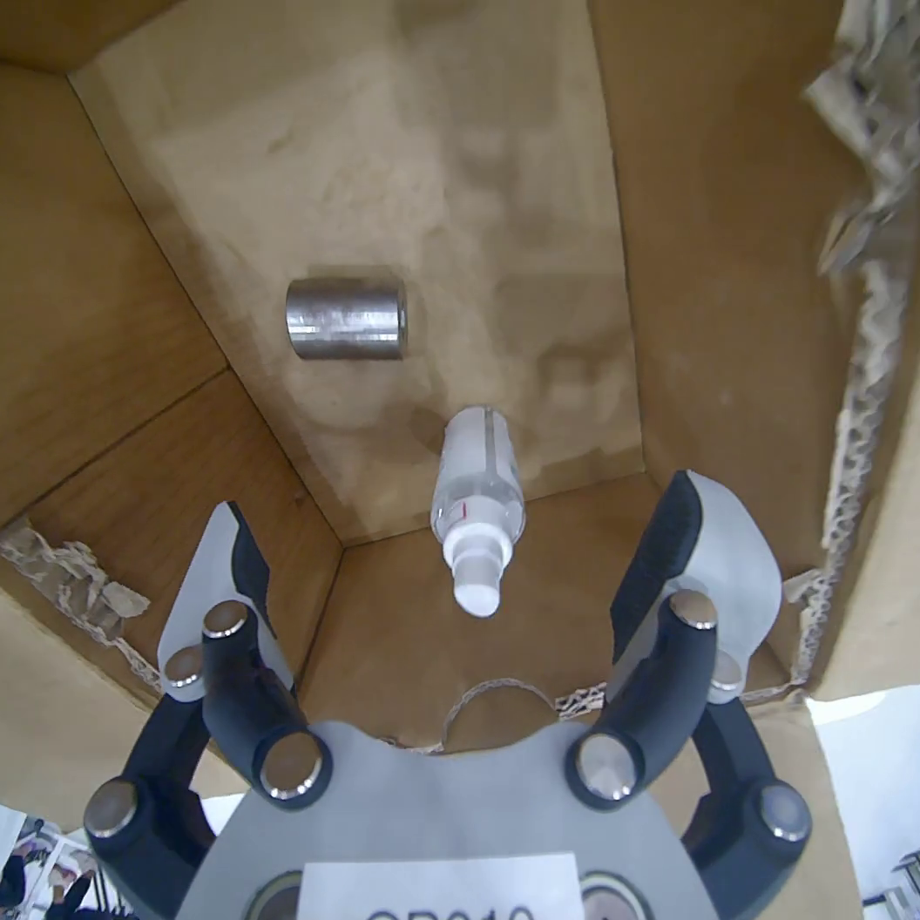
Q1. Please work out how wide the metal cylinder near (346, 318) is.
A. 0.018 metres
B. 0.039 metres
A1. B. 0.039 metres

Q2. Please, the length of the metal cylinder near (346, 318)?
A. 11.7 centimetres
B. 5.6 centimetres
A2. B. 5.6 centimetres

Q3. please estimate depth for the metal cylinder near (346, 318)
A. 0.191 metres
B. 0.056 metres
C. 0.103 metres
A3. A. 0.191 metres

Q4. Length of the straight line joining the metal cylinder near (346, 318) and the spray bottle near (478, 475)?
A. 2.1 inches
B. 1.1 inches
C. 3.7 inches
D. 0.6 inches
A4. C. 3.7 inches

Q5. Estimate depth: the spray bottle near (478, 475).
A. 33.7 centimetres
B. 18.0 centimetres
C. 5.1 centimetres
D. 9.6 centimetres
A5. B. 18.0 centimetres

